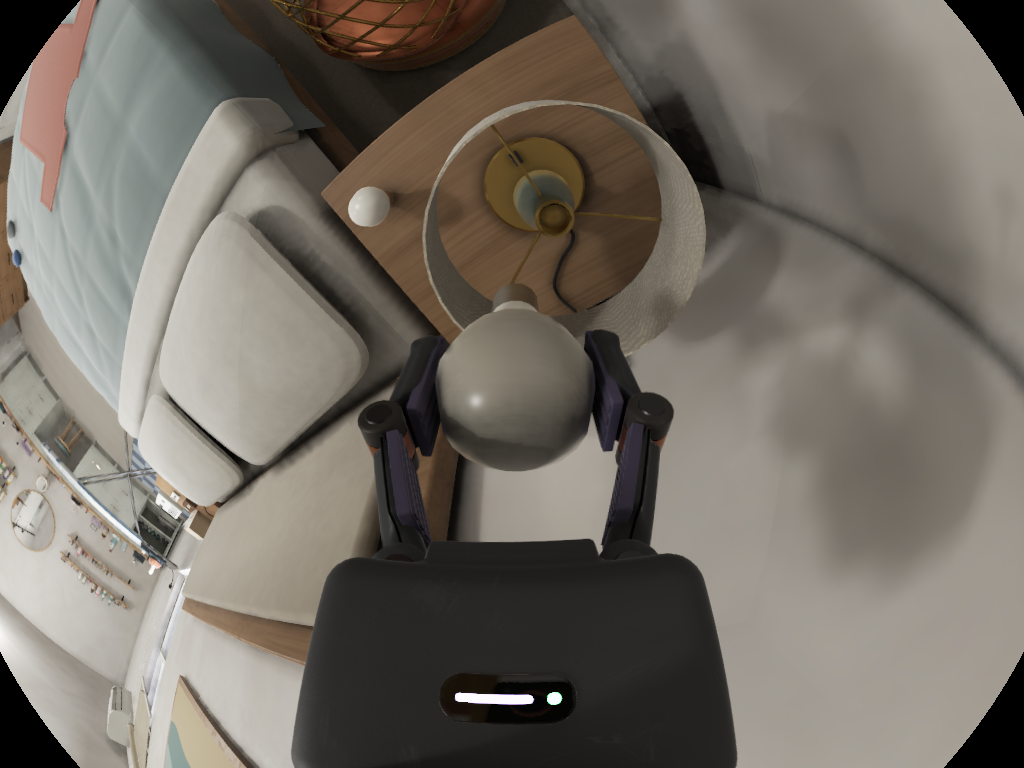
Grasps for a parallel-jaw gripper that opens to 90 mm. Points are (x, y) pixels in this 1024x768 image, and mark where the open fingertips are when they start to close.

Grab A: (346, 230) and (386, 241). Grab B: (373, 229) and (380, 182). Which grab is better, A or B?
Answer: B

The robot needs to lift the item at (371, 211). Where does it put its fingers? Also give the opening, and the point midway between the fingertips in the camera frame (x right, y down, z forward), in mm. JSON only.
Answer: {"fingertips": [[362, 181], [383, 229]], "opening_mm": 78, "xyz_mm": [-195, -250, 417]}

